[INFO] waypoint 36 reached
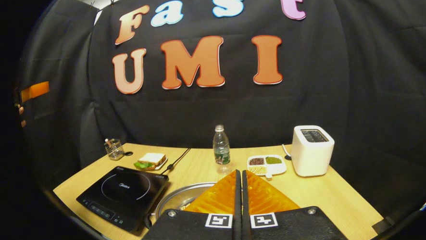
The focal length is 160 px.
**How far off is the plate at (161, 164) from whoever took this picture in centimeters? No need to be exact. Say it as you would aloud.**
Sixty-six centimetres.

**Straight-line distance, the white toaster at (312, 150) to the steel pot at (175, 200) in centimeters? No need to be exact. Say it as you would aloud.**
Forty-five centimetres.

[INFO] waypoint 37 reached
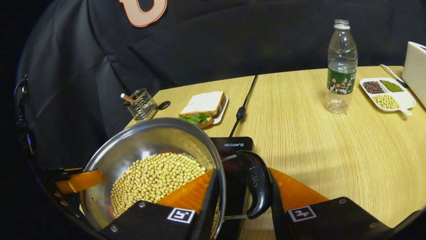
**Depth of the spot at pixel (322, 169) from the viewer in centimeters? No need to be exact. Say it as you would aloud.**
Twenty centimetres.

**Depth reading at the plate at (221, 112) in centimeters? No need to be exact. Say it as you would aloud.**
Forty centimetres.

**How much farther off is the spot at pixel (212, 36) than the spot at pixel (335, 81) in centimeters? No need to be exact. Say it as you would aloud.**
Twenty-nine centimetres.

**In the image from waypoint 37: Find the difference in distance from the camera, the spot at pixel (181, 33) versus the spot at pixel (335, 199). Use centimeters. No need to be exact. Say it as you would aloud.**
Forty-seven centimetres.

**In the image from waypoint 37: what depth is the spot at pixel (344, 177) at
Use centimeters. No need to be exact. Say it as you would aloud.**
Sixteen centimetres.

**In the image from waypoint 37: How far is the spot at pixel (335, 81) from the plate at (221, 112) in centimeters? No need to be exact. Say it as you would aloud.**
Twenty-eight centimetres.

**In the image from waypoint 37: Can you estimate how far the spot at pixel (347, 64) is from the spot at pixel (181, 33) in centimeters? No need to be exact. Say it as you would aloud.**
Fifty-nine centimetres.

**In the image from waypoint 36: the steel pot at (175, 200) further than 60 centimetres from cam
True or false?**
False.

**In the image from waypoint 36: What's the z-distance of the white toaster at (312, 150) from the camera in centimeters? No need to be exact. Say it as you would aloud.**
Forty centimetres.

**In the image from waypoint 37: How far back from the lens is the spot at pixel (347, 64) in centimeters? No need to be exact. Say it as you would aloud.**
Eighteen centimetres.

